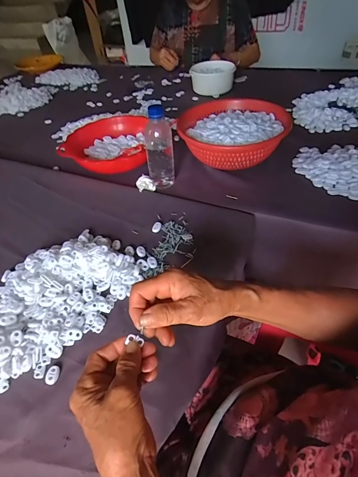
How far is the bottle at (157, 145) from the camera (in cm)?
65.7
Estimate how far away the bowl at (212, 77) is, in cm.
108.8
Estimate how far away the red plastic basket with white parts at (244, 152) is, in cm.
73.2
